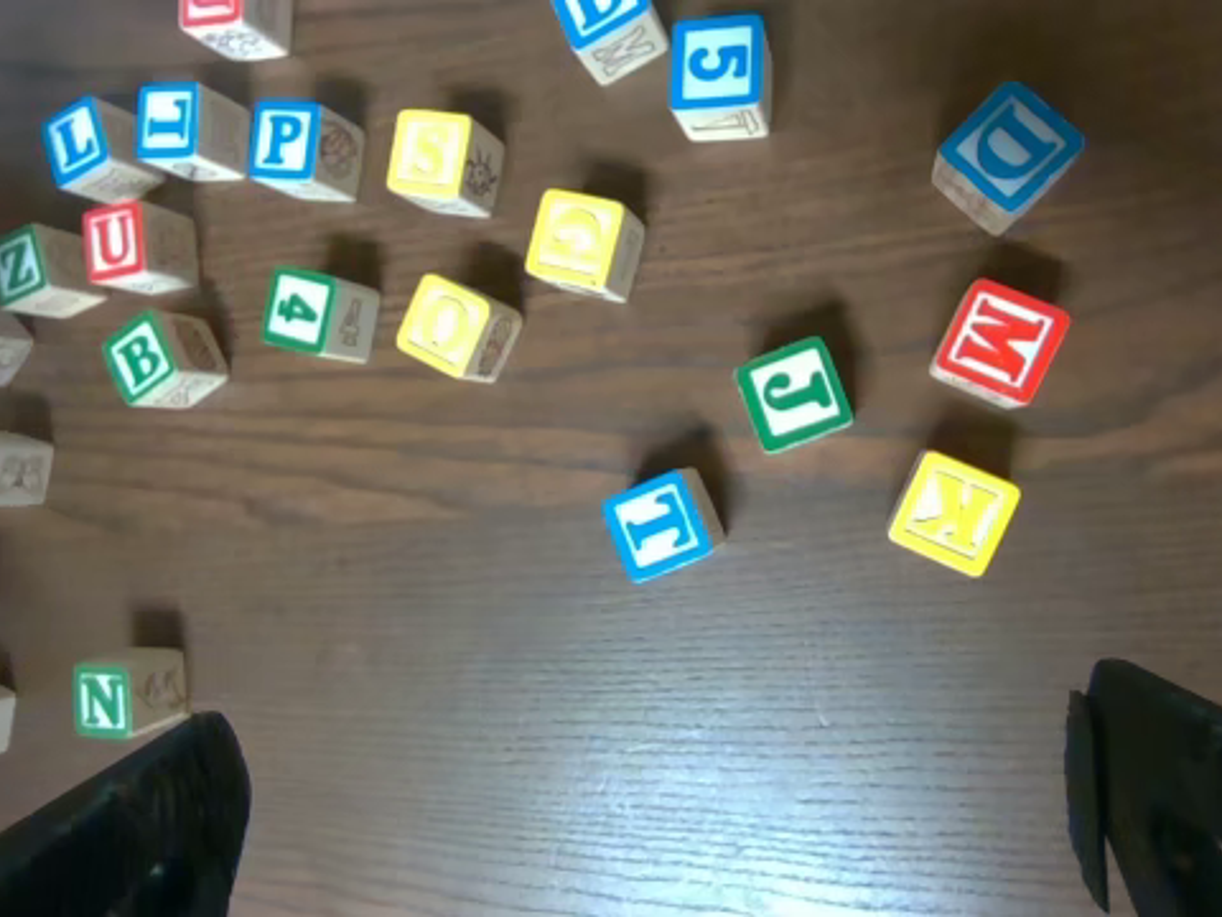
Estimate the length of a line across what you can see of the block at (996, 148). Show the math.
Physical size ~ 3.1 cm
Endpoints: (968, 122), (1042, 192)
Size in the image = sqrt((1042 - 968)**2 + (192 - 122)**2) = 102 px
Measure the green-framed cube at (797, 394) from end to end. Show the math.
Physical size ~ 3.0 cm
Endpoints: (749, 414), (838, 378)
Size in the image = sqrt((838 - 749)**2 + (414 - 378)**2) = 96 px
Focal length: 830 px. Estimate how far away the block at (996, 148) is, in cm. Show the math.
Distance = focal length * physical size / size in the image = 830 * 3.1 / 102 = 25.2 cm
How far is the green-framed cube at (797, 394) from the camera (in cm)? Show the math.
Distance = focal length * physical size / size in the image = 830 * 3.0 / 96 = 25.9 cm
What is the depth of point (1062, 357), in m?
0.270
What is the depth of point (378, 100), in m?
0.337
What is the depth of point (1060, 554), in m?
0.270
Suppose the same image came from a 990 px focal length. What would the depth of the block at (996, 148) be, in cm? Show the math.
Distance = focal length * physical size / size in the image = 990 * 3.1 / 102 = 30.1 cm
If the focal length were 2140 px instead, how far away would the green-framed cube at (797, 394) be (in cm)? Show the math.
Distance = focal length * physical size / size in the image = 2140 * 3.0 / 96 = 66.9 cm
